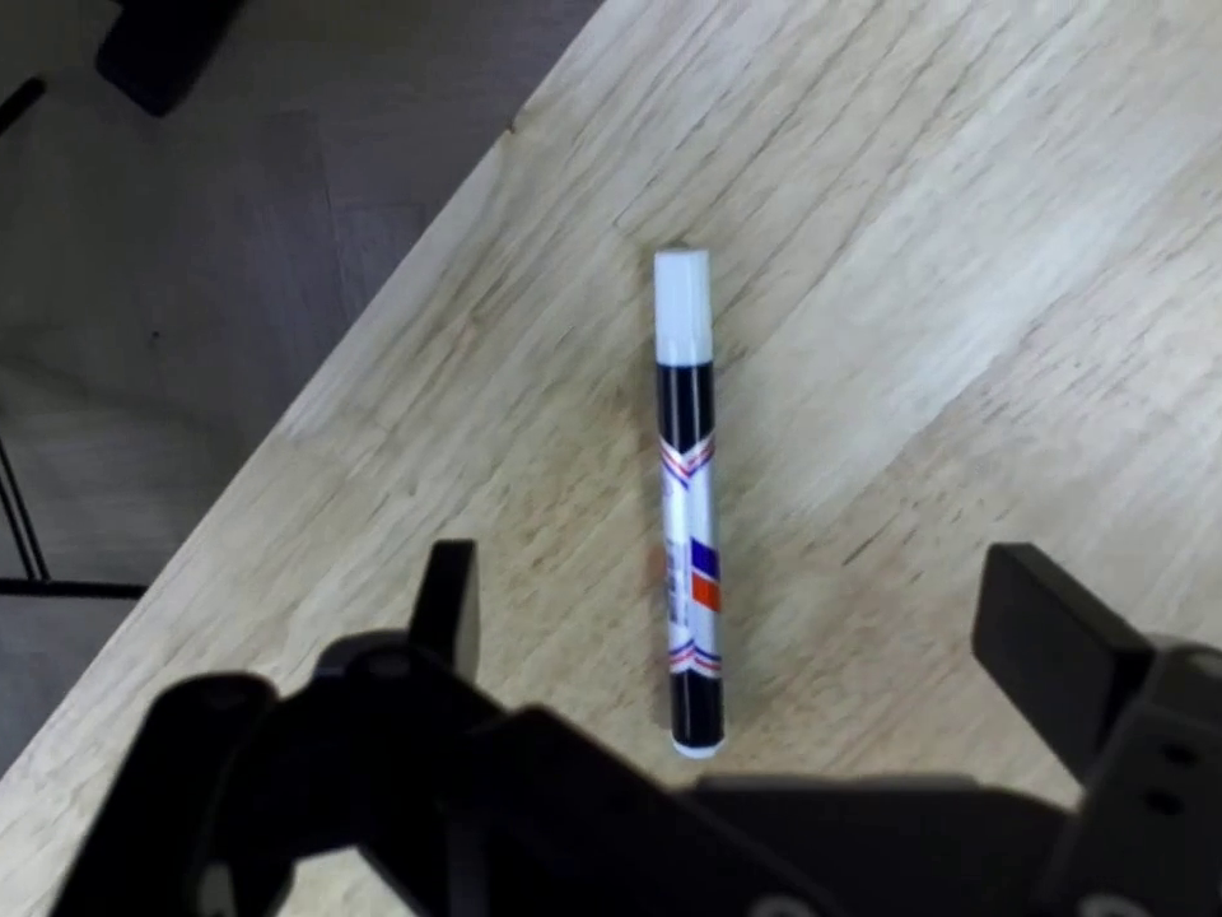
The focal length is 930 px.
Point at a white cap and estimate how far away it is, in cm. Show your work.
Location: (681, 263)
Opposite edges: (681, 249), (684, 365)
Size in the image = sqrt((684 - 681)^2 + (365 - 249)^2) = 116 px
Actual size: about 2.9 cm
Distance from the camera = focal length * actual size / size in the image = 930 * 2.9 / 116 = 23.2 cm
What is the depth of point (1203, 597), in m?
0.28
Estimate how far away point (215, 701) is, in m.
0.10
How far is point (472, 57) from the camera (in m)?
0.87
